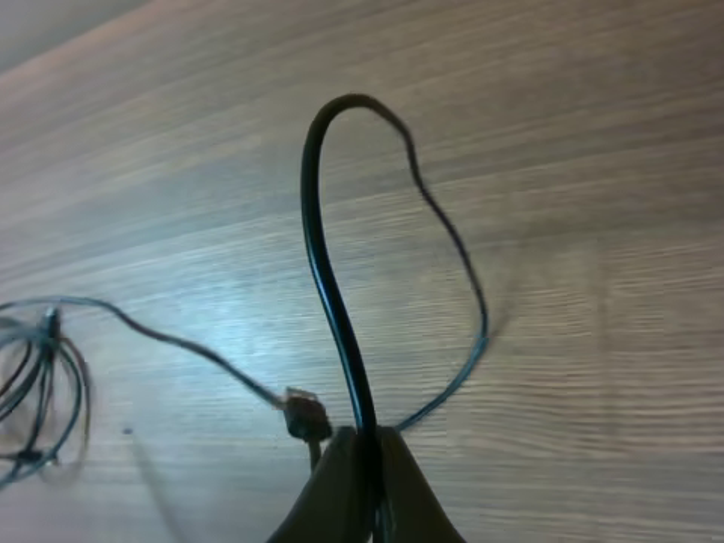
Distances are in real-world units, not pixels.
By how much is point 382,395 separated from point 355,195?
0.121m

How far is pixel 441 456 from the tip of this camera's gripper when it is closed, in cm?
16.9

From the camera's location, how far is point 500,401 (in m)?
0.243

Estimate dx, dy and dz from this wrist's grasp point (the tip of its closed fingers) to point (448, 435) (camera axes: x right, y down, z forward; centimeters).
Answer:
(4.3, 4.9, 15.4)

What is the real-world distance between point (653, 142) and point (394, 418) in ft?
0.635

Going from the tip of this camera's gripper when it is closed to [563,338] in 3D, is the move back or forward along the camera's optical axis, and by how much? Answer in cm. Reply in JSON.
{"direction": "forward", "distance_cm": 14.2}

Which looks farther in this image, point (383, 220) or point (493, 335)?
point (383, 220)

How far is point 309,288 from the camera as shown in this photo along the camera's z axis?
30.2 cm

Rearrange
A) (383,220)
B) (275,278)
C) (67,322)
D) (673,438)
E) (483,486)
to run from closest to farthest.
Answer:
(673,438)
(483,486)
(383,220)
(275,278)
(67,322)

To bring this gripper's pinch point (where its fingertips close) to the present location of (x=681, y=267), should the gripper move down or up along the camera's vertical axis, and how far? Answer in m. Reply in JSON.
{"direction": "up", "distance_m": 0.036}

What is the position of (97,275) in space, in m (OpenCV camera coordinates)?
(-0.207, 0.003, 0.384)

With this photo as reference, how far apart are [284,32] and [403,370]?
0.854 feet

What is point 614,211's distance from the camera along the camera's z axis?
0.240 meters

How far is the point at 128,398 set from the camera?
13.46 inches

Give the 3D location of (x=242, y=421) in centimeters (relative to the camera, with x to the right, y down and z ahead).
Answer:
(-7.3, 9.2, 30.1)

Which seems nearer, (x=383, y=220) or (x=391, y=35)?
(x=383, y=220)

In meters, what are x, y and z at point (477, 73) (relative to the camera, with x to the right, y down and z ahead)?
(0.069, -0.118, 0.288)

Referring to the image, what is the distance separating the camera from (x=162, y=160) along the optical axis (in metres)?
0.382

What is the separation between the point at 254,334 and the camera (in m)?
0.311

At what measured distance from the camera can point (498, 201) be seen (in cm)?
26.6

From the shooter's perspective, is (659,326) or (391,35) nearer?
(659,326)

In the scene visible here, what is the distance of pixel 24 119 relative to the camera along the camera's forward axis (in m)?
0.475

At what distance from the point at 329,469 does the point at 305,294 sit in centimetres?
23.2

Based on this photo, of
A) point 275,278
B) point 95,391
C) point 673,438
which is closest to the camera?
point 673,438

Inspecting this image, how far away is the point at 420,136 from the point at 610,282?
0.135 meters

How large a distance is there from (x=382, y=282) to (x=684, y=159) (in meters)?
0.164

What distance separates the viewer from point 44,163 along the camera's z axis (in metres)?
0.446
